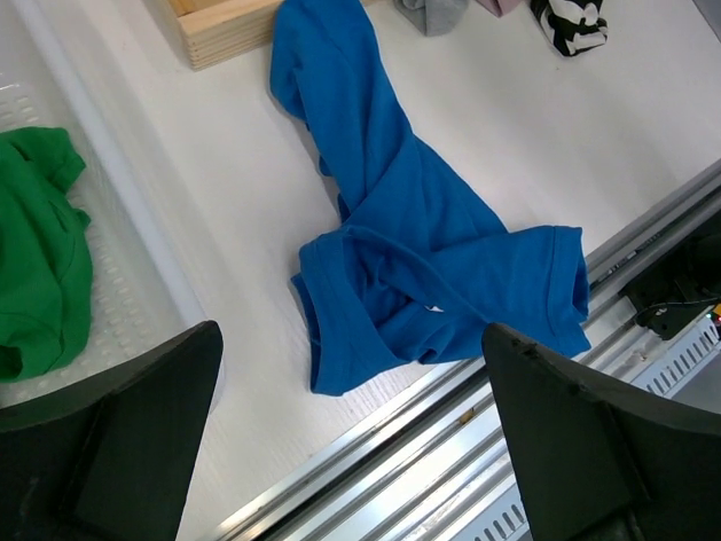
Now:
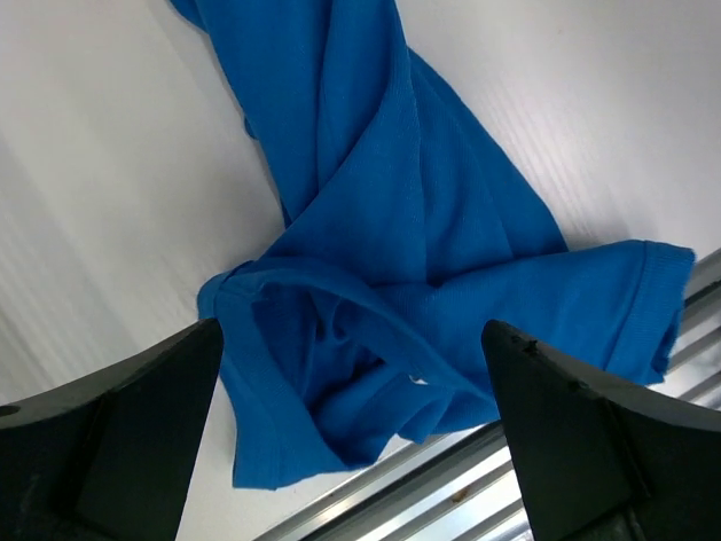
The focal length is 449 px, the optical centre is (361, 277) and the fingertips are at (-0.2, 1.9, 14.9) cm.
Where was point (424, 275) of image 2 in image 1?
[428, 246]
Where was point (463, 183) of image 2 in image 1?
[445, 194]
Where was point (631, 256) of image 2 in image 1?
[546, 234]
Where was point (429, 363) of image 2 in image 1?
[442, 291]
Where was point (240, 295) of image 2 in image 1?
[330, 245]
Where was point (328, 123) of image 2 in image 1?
[372, 157]
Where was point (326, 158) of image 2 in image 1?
[371, 176]
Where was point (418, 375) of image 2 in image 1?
[434, 303]
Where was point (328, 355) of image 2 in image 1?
[372, 301]
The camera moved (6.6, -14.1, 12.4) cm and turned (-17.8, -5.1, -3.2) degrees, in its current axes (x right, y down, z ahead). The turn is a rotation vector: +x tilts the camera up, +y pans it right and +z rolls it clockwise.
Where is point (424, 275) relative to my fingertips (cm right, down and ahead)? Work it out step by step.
Match in image 1: (428, 246)
Lens distortion: small
Corrected for the turn = (428, 246) rotated by (17.8, 5.1, 3.2) degrees = (482, 101)
Disparity in y = 101 - 275 = -174 px
Pixels from centre = 101 - 277 = -176 px
Depth = (focal length * move down - pixels from centre * move ahead) / disparity = (449 * (-14.1) - (-176) * 12.4) / (-174) = (-6330.9 - (-2182.4)) / (-174) = -4148.5 / (-174) = 23.8 cm
Right of the camera = (x - centre x) * depth / focal length = (424 - 361) * 23.8 / 449 = 3.3 cm
Down from the camera = (y - centre y) * depth / focal length = (275 - 277) * 23.8 / 449 = -0.1 cm
Offset = (right, down, depth) - fingertips = (3.3, -0.1, 23.8) - (-0.2, 1.9, 14.9) = (3.5, -2.0, 8.9) cm
Would closing now pinch that exact spot? no
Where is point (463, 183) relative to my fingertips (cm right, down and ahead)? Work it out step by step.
Match in image 1: (445, 194)
Lens distortion: small
Corrected for the turn = (445, 194) rotated by (17.8, 5.1, 3.2) degrees = (509, 39)
Disparity in y = 39 - 183 = -144 px
Pixels from centre = 39 - 277 = -238 px
Depth = (focal length * move down - pixels from centre * move ahead) / disparity = (449 * (-14.1) - (-238) * 12.4) / (-144) = (-6330.9 - (-2951.2)) / (-144) = -3379.7 / (-144) = 23.5 cm
Right of the camera = (x - centre x) * depth / focal length = (463 - 361) * 23.5 / 449 = 5.3 cm
Down from the camera = (y - centre y) * depth / focal length = (183 - 277) * 23.5 / 449 = -4.9 cm
Offset = (right, down, depth) - fingertips = (5.3, -4.9, 23.5) - (-0.2, 1.9, 14.9) = (5.5, -6.8, 8.6) cm
Would closing now pinch that exact spot? no
